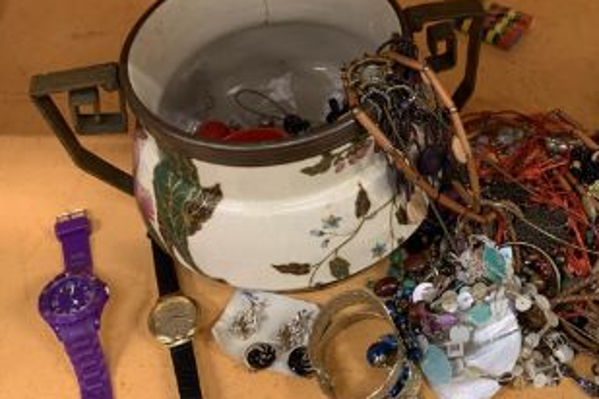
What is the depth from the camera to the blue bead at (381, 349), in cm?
61.3
